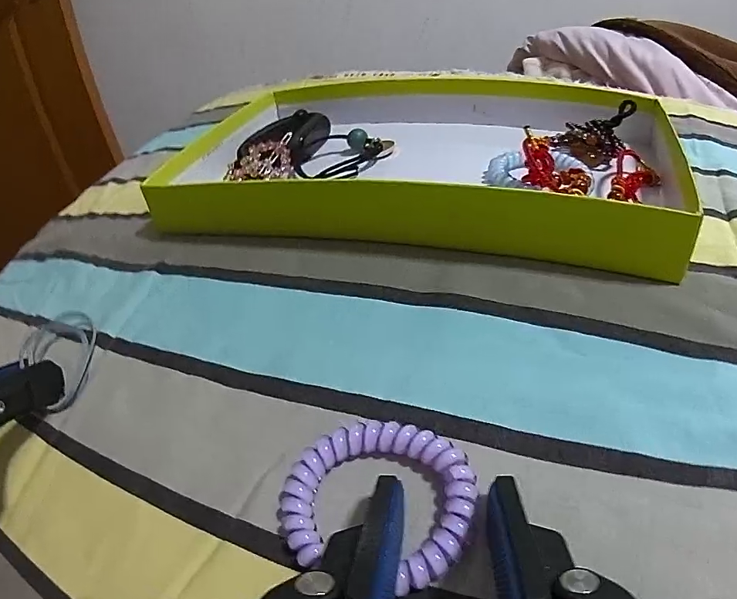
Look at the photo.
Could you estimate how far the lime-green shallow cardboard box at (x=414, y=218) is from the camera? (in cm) 19.4 centimetres
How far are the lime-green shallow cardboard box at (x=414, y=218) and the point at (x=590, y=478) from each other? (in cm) 12.2 centimetres
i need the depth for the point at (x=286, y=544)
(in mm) 118 millimetres
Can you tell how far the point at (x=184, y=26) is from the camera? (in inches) 41.7 inches
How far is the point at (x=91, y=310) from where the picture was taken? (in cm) 22.7 centimetres
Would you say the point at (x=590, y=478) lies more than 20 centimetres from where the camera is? no
